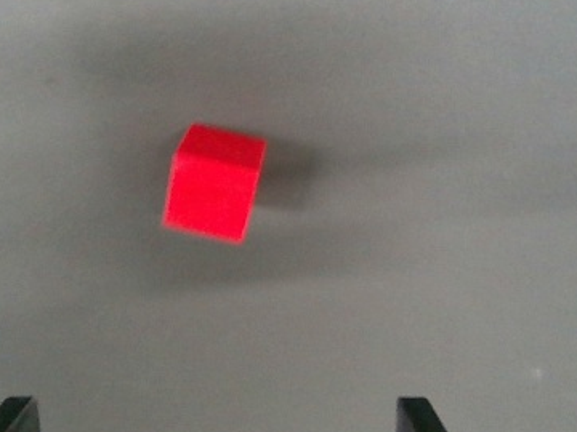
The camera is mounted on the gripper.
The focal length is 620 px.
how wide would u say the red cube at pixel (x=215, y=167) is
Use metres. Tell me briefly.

The red cube at pixel (x=215, y=167) is roughly 0.036 m across.

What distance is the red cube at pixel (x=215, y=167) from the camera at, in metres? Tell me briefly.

The distance from the camera to the red cube at pixel (x=215, y=167) is 0.249 m.

